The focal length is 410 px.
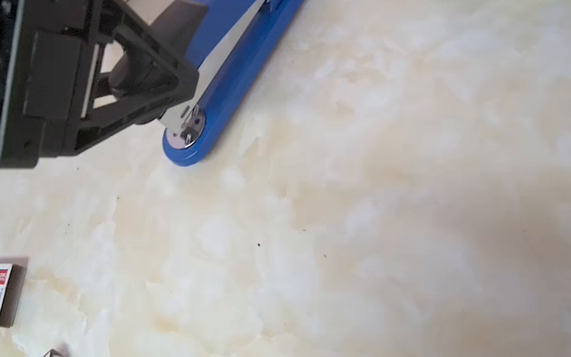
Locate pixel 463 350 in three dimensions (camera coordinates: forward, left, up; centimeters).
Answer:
(17.4, -6.6, -6.2)

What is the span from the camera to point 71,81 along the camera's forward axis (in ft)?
0.42

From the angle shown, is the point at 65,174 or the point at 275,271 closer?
the point at 275,271

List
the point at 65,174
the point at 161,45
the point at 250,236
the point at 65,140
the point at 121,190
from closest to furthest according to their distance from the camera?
the point at 65,140 → the point at 161,45 → the point at 250,236 → the point at 121,190 → the point at 65,174

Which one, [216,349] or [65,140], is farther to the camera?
[216,349]

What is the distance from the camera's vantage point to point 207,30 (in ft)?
0.68

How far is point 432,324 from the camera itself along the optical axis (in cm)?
18.1

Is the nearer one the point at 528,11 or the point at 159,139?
the point at 528,11

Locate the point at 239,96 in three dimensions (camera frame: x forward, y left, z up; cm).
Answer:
(24.5, 2.9, 4.7)

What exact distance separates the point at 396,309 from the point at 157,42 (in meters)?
0.15

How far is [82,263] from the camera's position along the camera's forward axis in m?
0.26

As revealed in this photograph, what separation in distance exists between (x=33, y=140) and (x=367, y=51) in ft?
0.57

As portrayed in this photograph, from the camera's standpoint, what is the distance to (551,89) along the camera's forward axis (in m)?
0.19

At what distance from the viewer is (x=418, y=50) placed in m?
0.22

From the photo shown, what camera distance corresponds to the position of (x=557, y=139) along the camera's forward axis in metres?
0.18

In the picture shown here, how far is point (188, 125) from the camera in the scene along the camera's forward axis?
236mm

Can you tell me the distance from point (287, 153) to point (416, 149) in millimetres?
66

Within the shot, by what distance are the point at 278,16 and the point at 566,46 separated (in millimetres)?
140

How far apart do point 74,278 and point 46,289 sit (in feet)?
0.09

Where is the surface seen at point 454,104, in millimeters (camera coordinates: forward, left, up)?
(205, -77, 33)

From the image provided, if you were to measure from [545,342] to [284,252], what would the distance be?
10.6 cm

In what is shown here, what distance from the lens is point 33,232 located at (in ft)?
0.96

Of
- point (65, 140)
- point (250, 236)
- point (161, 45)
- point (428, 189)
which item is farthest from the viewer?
point (250, 236)
